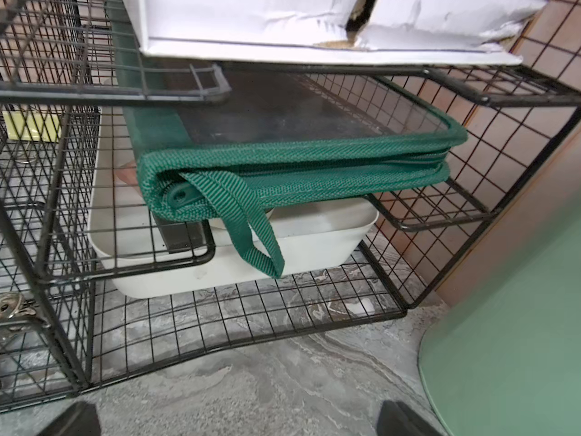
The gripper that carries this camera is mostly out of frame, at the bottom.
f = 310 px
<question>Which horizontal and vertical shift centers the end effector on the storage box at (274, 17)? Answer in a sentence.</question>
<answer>The gripper is lined up with the storage box at (274, 17) once it moves 0.9 centimeters to the right and 10.5 centimeters up.</answer>
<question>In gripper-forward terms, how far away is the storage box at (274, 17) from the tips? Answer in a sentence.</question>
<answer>Depth-wise, along the approach, the storage box at (274, 17) lies in front of the fingers by 5.8 centimeters.</answer>
